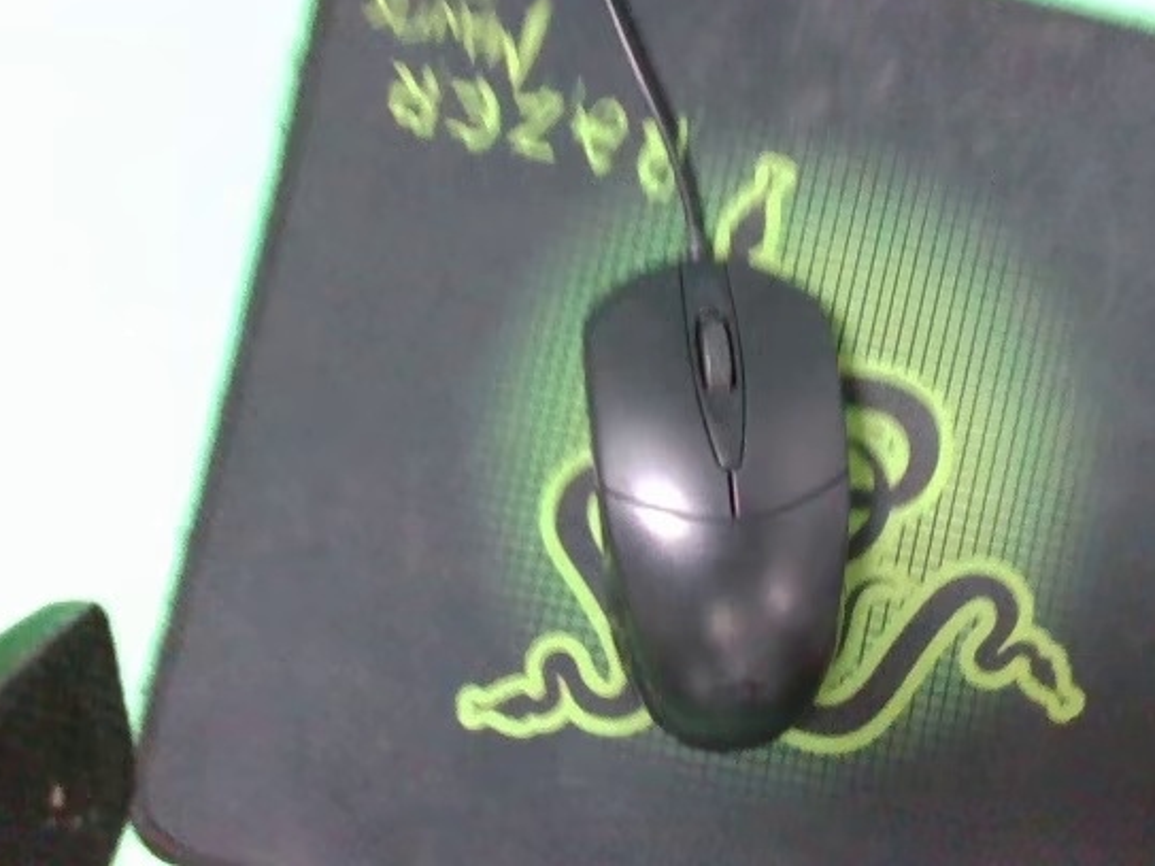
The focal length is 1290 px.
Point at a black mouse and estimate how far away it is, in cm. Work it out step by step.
Location: (709, 354)
Edge pixels: (701, 259), (747, 745)
Size in pixels = √((747 - 701)² + (745 - 259)²) = 488 px
Physical size ≈ 11.2 cm
Depth = focal length × physical size / size in pixels = 1290 × 11.2 / 488 = 29.6 cm
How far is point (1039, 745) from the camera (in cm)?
31.7
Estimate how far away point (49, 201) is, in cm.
31.0
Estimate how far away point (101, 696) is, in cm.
11.1
